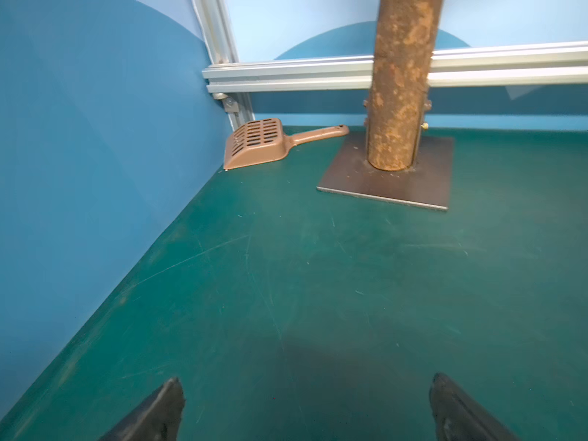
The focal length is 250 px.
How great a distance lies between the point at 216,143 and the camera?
42.7 cm

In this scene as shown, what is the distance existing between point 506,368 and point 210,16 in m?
0.50

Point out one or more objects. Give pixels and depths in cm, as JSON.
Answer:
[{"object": "brown scoop", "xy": [260, 144], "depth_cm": 36.2}, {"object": "metal plate", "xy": [430, 186], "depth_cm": 26.0}]

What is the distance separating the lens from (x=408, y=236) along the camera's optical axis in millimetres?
222

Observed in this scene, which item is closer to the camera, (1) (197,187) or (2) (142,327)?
(2) (142,327)

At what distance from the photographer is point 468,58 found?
28.8cm

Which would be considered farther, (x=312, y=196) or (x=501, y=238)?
(x=312, y=196)

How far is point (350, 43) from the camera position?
365 millimetres

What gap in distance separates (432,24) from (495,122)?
204 millimetres

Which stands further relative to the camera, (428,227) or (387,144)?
(387,144)

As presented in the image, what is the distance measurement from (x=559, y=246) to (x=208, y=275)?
303 mm

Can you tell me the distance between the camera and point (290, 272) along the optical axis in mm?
218

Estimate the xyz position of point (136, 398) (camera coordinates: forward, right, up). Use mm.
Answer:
(170, -107, -115)

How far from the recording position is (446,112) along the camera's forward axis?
1.144 feet

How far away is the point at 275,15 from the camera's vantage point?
1.247ft

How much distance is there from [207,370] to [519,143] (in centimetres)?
39.5

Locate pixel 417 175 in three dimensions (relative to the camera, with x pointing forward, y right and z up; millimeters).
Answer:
(277, 142, 48)

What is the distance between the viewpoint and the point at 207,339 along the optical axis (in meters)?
0.19
